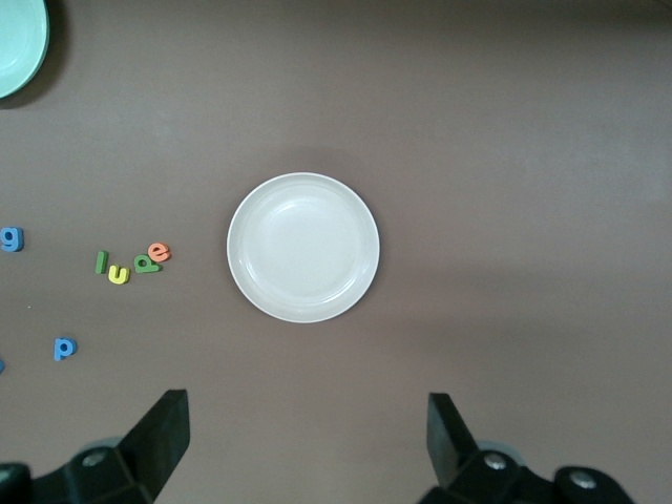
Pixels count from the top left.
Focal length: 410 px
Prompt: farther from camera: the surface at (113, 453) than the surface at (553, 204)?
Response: No

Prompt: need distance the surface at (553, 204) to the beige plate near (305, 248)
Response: It's about 34.3 centimetres.

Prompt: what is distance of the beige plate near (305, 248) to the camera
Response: It's about 55.1 centimetres away.

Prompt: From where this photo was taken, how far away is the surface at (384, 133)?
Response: 53.2 centimetres.

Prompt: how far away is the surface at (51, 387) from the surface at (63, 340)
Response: Roughly 8.1 centimetres in a straight line.

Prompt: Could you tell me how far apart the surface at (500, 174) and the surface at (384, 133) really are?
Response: Approximately 16.5 centimetres.

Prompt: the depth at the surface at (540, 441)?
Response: It's roughly 60.5 centimetres from the lens.

